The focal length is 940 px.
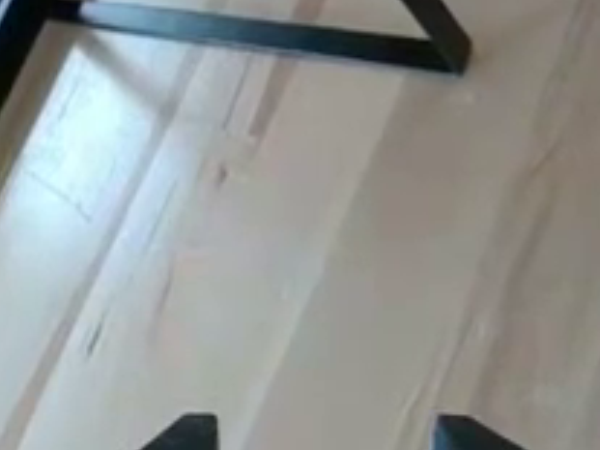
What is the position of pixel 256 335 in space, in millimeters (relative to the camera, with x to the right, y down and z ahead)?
(-14, 36, 300)

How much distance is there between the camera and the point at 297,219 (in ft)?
1.021

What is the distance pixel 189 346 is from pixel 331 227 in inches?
2.43

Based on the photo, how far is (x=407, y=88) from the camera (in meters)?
0.312

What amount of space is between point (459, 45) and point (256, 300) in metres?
0.102

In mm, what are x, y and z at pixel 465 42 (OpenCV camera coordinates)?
(51, -56, 301)

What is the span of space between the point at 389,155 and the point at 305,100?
43 mm

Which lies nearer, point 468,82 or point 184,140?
point 468,82

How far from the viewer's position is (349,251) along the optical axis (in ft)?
0.976

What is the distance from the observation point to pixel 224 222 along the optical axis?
1.068ft

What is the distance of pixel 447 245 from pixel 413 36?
3.04 inches

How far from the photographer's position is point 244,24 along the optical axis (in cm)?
35.8

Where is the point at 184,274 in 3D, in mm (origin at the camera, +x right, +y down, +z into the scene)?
(-41, 17, 325)

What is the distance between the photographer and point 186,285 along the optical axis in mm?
322

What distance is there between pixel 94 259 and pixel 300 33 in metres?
0.112

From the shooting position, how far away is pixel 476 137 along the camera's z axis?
0.292 m

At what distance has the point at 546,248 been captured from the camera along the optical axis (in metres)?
0.267

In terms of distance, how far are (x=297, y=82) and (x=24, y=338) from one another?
13.9 cm

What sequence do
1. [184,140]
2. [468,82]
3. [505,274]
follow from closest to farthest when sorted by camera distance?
[505,274] < [468,82] < [184,140]

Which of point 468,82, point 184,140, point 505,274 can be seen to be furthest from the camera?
point 184,140

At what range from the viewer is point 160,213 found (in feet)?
1.120
